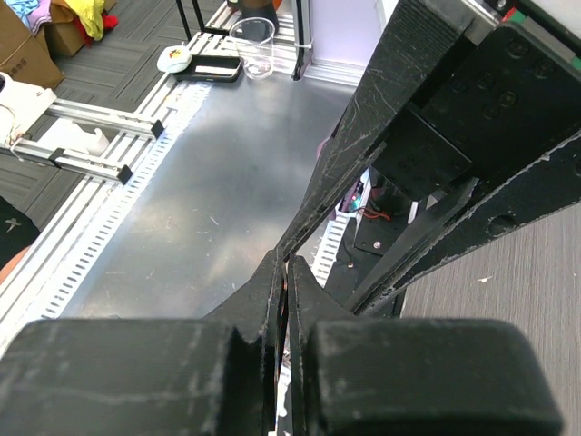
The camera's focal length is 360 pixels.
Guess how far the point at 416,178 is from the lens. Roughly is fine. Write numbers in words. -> one hundred seventy-five millimetres
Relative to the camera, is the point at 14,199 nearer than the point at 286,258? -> nope
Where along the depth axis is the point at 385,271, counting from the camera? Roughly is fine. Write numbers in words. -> one hundred fifty-four millimetres
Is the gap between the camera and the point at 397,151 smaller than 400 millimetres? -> yep
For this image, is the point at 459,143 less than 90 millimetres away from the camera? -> nope
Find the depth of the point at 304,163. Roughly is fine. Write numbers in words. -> six hundred thirty-four millimetres
